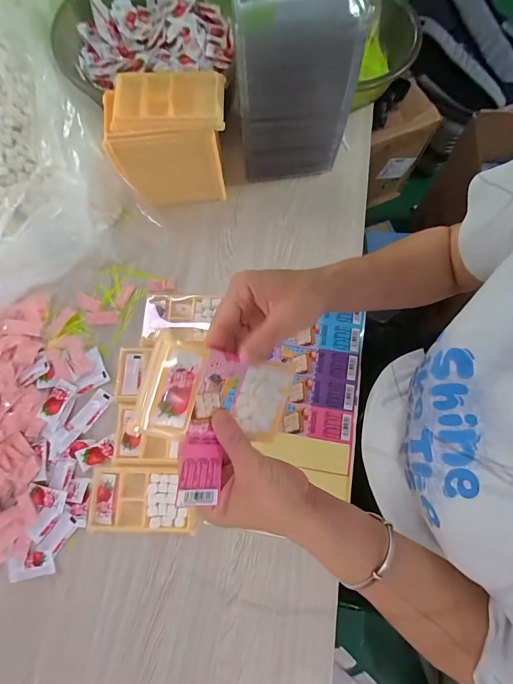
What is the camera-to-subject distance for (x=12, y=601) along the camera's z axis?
409 mm

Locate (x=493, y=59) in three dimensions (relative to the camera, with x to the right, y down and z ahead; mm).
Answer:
(769, -913, 1092)

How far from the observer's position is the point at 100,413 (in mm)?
466

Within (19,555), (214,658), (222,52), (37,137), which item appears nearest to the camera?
(214,658)

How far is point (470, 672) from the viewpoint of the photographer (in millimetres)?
268

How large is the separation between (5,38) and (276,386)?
666mm

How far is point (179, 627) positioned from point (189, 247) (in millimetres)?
502

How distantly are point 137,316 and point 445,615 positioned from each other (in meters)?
0.48

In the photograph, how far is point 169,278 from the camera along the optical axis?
51.7cm

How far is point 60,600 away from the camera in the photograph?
0.41m

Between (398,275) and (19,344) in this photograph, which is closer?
(398,275)

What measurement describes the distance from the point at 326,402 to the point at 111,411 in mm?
296

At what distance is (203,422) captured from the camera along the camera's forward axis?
0.27m

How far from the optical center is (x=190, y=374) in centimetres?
25.5

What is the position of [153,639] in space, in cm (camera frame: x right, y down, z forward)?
(-12.1, 34.6, 39.3)

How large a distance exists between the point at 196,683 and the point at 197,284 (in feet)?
1.60

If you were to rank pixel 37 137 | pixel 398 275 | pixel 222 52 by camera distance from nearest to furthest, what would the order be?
pixel 398 275
pixel 37 137
pixel 222 52

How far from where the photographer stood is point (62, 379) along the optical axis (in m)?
0.47

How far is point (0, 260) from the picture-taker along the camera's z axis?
0.44m

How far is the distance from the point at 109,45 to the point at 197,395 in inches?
25.13

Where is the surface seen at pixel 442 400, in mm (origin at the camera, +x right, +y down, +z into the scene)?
(155, 49, 282)

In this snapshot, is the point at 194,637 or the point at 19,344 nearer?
the point at 194,637

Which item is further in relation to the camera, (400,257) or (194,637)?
(194,637)
